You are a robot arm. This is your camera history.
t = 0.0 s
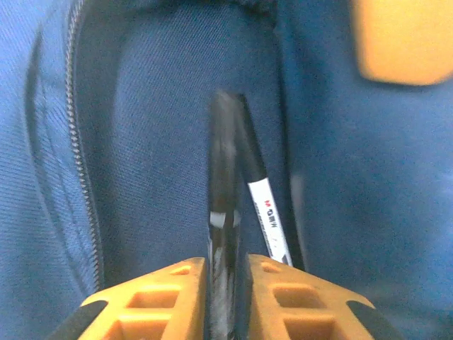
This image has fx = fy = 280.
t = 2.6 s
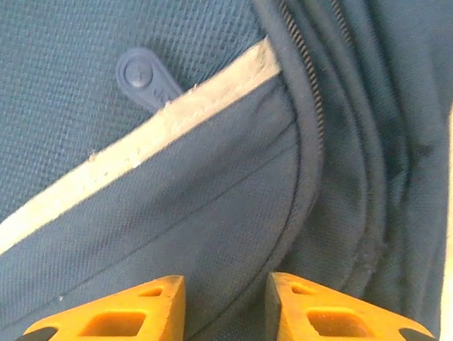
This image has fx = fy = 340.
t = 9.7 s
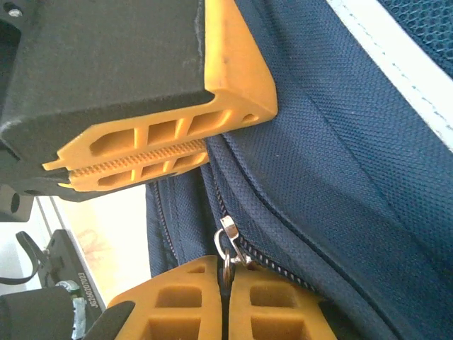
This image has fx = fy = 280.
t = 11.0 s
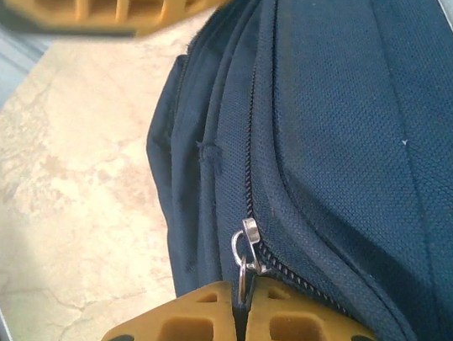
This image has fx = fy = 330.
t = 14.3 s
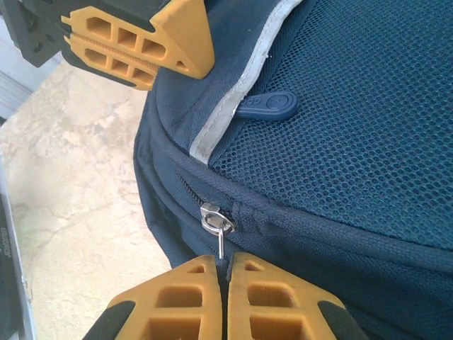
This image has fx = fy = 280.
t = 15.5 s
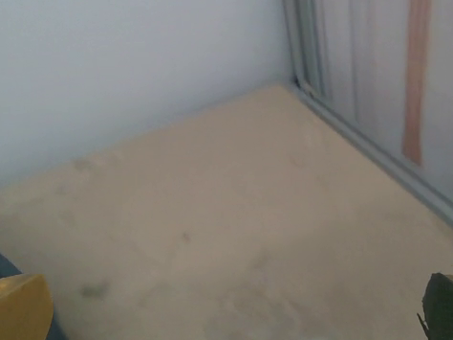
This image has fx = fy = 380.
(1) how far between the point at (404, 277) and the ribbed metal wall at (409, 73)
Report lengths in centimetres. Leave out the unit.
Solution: 22.6
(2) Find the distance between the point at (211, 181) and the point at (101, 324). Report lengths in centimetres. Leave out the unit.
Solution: 19.3
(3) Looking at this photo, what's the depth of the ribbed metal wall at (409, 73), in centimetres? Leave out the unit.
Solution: 40.4
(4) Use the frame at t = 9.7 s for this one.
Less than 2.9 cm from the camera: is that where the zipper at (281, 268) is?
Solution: no
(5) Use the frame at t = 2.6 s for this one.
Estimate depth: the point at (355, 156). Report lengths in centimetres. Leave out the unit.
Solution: 10.3
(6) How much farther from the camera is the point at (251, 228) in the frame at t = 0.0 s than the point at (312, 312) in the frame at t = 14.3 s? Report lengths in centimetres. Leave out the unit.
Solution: 8.2
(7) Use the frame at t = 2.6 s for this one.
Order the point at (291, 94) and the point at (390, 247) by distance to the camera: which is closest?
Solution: point at (291, 94)
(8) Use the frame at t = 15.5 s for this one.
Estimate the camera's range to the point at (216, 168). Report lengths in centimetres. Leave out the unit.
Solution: 47.1
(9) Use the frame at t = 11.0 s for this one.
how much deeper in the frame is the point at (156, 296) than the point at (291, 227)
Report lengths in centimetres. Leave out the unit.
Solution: 14.7
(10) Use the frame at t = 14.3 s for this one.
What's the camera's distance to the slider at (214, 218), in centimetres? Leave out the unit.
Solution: 9.0
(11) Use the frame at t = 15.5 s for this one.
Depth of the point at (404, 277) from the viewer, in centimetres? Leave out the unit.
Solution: 29.9
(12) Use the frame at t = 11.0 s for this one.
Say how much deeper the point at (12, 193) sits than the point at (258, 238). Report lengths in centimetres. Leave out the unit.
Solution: 25.8
